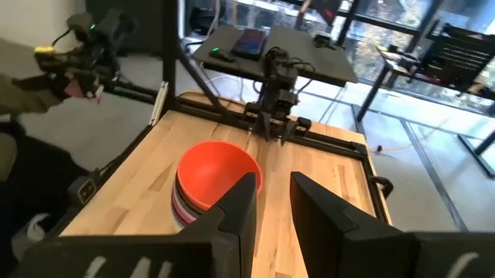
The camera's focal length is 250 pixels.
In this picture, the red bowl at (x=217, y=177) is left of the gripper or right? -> left
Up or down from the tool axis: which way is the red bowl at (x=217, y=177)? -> down
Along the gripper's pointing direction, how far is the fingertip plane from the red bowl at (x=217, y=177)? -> 33.0 centimetres
